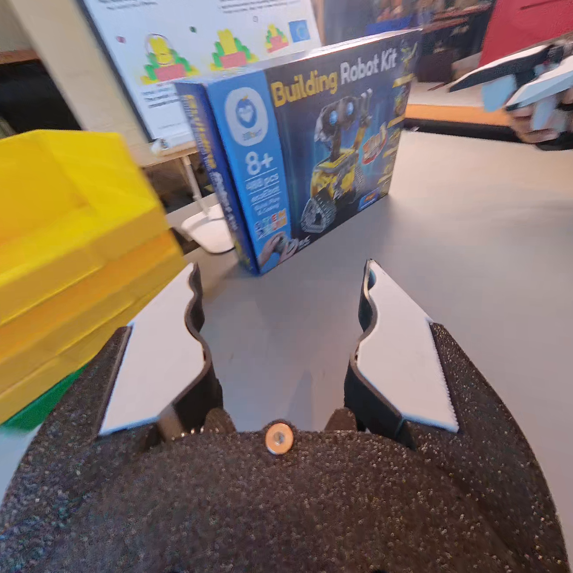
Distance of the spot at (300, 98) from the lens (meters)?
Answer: About 0.248 m from the camera.
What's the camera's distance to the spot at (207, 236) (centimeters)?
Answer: Depth: 44.7 cm.
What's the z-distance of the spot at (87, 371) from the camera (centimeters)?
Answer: I'd say 7.1 cm.
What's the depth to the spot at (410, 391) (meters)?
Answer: The spot at (410, 391) sits about 0.066 m away.
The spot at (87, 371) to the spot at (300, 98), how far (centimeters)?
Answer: It comes to 29.1 cm.
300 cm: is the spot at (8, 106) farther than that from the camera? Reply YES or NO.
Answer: NO
